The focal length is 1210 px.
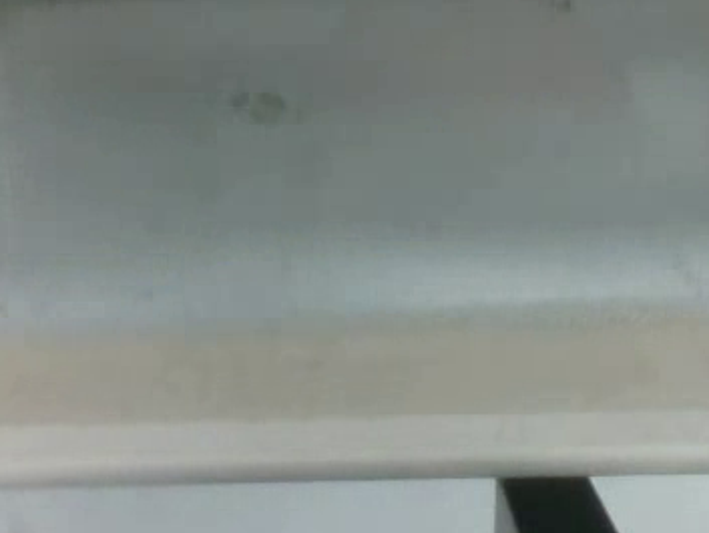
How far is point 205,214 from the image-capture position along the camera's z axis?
0.391 m

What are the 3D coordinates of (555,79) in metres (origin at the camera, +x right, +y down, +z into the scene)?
(0.064, -0.059, 0.390)

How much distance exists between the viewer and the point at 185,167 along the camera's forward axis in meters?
0.399

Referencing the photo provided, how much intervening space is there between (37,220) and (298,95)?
0.095m

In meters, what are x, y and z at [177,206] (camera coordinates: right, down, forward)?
(-0.057, -0.020, 0.394)

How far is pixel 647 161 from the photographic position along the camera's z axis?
1.230ft

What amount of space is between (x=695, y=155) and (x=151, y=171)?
0.566 ft

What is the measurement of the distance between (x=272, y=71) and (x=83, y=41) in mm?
68

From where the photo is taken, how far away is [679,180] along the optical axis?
0.371m

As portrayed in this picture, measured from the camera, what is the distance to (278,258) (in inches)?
15.00

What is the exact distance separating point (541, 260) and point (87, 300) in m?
0.143

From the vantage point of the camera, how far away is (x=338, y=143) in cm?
39.3

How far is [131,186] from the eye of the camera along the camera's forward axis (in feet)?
1.309

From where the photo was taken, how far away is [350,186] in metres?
0.387

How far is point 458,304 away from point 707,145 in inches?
3.55

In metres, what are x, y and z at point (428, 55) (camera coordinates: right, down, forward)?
(0.024, -0.069, 0.400)

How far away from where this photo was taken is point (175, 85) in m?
0.411
